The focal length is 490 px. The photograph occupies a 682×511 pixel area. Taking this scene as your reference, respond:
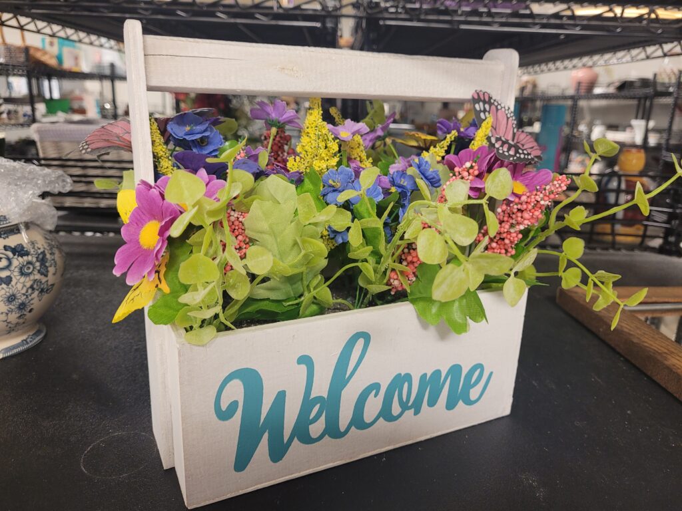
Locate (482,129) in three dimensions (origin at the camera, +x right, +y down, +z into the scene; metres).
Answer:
(0.13, -0.12, 0.46)

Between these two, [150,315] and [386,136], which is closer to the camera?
[150,315]

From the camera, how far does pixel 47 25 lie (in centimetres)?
94

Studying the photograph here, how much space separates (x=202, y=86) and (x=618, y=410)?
0.56 metres

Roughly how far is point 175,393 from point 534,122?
2.20 meters

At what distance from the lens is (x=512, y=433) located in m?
0.52

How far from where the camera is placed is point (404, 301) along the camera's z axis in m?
0.46

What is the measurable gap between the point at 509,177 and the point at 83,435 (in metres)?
0.47

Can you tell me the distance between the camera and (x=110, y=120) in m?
1.62

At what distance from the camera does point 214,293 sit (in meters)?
0.35

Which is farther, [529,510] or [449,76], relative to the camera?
[449,76]

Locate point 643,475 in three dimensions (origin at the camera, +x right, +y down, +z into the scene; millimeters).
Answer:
(283, 206, 460)

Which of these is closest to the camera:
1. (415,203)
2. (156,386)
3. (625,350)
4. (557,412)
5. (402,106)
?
(415,203)

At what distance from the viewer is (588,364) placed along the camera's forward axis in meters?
0.66

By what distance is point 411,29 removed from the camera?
2.85ft

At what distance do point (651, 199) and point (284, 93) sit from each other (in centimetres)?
119

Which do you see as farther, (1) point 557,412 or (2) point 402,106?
(2) point 402,106

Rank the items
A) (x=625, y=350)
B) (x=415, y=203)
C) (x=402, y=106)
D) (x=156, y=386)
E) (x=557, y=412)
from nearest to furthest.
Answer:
(x=415, y=203) < (x=156, y=386) < (x=557, y=412) < (x=625, y=350) < (x=402, y=106)

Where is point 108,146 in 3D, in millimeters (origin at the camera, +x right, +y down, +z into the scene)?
(-208, -98, 438)

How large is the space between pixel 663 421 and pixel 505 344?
209 millimetres

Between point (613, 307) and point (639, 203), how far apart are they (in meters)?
0.42

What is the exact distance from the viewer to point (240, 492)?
426 millimetres

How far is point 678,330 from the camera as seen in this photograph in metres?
0.76
